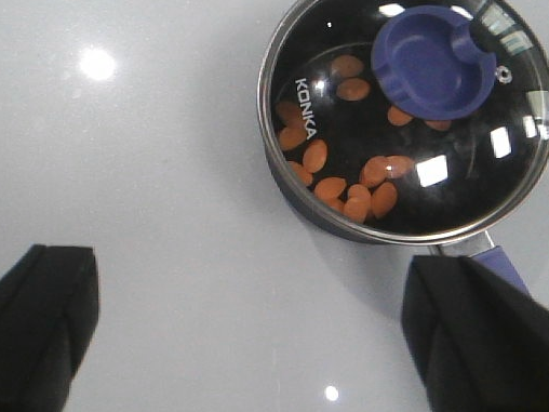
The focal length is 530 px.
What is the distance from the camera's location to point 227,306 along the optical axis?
1.234ft

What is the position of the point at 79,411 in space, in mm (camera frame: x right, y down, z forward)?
(-130, 136, 362)

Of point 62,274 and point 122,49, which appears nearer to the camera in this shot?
point 62,274

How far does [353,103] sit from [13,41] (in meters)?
0.266

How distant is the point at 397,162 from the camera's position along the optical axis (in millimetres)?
380

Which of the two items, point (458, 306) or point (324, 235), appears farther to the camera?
point (324, 235)

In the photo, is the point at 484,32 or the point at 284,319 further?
the point at 284,319

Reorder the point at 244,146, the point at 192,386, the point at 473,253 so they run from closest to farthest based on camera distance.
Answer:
the point at 473,253
the point at 192,386
the point at 244,146

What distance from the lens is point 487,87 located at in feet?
0.850

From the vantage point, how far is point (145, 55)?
40.1 centimetres

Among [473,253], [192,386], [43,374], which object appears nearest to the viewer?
[43,374]

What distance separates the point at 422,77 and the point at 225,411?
24.9cm

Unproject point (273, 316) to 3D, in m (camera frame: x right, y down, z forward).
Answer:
(-0.001, 0.076, 0.376)

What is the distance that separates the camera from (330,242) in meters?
0.383

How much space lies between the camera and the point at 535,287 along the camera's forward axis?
15.18 inches

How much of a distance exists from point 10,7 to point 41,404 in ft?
1.347

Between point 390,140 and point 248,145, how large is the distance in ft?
0.342

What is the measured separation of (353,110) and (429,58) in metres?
0.126

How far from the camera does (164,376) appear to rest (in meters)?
0.368

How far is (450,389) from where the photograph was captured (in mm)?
89

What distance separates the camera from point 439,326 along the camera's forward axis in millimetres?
92

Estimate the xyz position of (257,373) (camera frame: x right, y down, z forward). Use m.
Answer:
(-0.012, 0.113, 0.371)

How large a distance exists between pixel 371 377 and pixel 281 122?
0.187 metres
